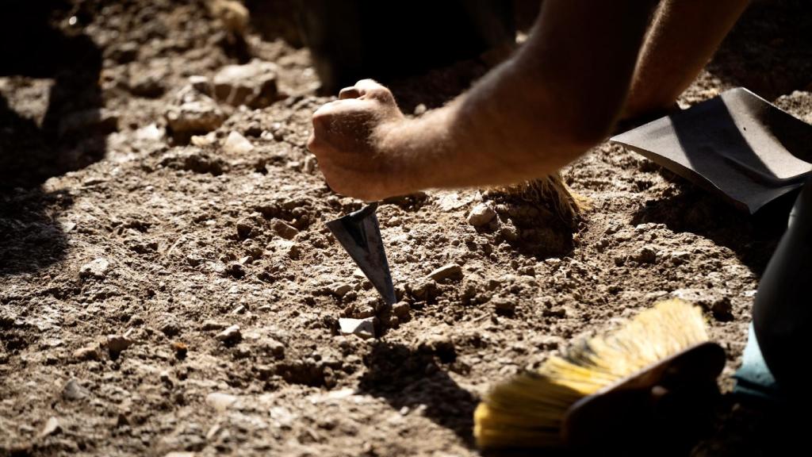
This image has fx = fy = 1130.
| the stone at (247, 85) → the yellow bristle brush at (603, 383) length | 78 centimeters. |
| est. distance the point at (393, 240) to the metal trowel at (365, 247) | 10 centimeters. |
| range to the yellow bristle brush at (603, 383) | 82 centimeters. |
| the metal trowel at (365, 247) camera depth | 98 centimeters. |
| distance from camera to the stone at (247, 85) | 145 centimeters. |
